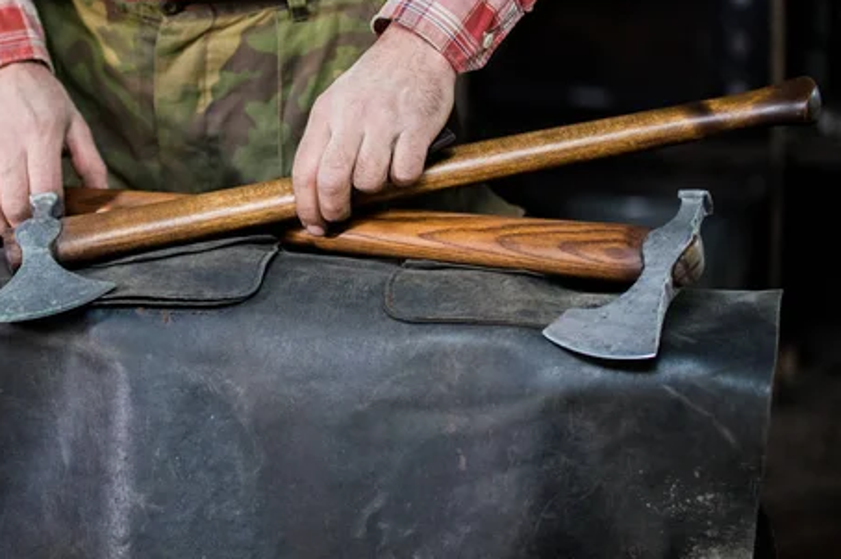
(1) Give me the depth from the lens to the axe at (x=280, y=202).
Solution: 1.61 meters
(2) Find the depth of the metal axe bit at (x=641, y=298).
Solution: 1.46 meters
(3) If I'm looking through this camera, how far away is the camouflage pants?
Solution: 1.79 meters
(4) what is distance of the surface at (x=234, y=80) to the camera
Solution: 1.79 meters
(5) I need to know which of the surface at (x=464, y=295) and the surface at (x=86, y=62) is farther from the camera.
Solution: the surface at (x=86, y=62)
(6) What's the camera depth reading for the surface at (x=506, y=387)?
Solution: 1.46 meters
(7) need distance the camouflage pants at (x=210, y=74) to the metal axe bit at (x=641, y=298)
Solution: 0.46 meters
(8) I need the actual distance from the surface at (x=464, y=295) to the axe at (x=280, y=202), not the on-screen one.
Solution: 0.16 meters
